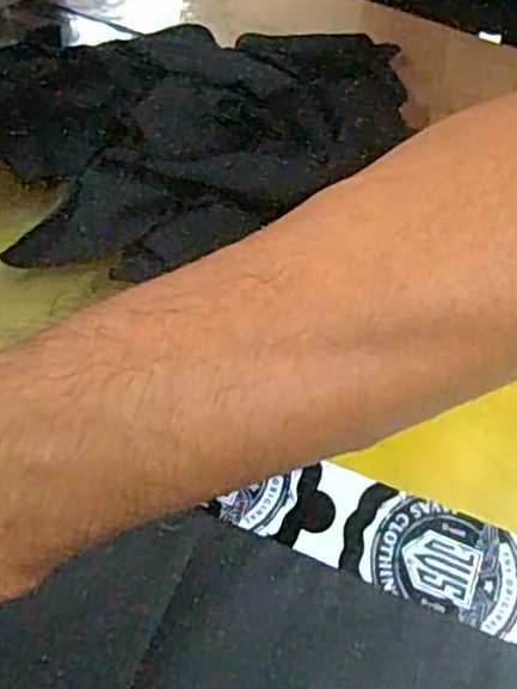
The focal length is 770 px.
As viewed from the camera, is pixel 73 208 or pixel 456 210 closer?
pixel 456 210

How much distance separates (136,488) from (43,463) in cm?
2.1

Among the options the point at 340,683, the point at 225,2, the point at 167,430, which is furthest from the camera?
the point at 225,2

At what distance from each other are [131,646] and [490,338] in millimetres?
132

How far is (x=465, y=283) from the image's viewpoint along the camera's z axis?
175 millimetres

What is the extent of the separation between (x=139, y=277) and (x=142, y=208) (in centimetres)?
2.8

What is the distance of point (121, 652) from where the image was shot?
0.227 m

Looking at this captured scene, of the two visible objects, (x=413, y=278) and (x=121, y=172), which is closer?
(x=413, y=278)

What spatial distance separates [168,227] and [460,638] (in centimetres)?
16.6

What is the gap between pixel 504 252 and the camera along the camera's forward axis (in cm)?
17.5

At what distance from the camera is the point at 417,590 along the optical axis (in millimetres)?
237

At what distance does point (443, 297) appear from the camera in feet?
0.577

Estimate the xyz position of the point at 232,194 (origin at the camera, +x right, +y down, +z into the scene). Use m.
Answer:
(-0.010, -0.056, 0.283)

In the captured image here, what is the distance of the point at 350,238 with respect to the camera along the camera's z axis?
0.595 ft

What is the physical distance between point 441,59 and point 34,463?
0.912 feet

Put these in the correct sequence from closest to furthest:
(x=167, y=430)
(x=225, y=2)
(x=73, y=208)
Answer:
(x=167, y=430), (x=73, y=208), (x=225, y=2)

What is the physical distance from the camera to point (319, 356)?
0.577ft

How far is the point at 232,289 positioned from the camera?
0.180 metres

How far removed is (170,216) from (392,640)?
0.160m

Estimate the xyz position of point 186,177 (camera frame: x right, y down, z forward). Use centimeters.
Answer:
(-2.7, -6.4, 29.0)

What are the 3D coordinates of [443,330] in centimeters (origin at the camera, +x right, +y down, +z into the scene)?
(4.3, -0.4, 17.7)

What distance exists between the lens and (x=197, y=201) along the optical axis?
0.286 m

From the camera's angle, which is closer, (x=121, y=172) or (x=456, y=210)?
(x=456, y=210)
